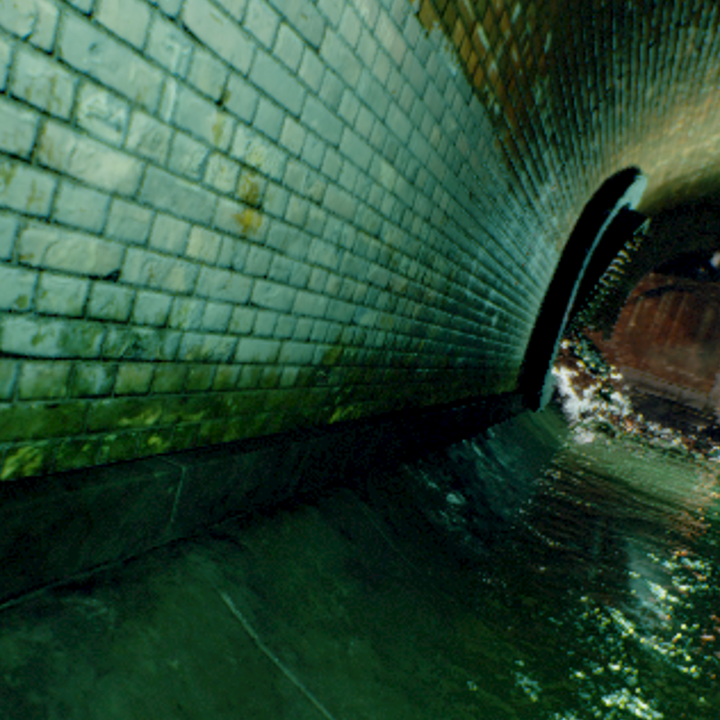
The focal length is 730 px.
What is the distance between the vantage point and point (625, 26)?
5.64 meters

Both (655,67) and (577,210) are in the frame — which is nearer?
(655,67)

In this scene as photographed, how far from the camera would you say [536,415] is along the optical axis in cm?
1014

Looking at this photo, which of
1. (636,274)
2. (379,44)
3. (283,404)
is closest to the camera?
(379,44)

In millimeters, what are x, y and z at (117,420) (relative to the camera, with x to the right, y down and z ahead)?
(-619, 164, 1865)

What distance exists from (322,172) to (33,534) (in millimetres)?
1498

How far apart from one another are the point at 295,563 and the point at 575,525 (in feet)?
11.8

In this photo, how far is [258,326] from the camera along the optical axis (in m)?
2.42

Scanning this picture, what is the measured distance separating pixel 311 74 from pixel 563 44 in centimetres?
313

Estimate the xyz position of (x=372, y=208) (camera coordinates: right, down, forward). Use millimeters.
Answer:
(52, -576, 3003)

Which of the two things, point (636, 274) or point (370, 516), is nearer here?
point (370, 516)

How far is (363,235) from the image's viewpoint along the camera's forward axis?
9.86 feet

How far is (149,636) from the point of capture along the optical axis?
1657 millimetres

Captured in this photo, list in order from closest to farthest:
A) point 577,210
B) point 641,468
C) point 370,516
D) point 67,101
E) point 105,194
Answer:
point 67,101 → point 105,194 → point 370,516 → point 577,210 → point 641,468

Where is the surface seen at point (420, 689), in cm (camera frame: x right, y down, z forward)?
(20, 107, 222)

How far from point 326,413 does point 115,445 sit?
4.80 ft

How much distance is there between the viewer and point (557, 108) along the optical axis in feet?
17.8

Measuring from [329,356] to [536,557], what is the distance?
2.02 m

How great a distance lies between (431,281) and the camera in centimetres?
413

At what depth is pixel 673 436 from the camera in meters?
26.7

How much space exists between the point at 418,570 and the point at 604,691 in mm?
982

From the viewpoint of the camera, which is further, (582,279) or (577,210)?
(582,279)

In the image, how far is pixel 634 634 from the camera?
383 cm
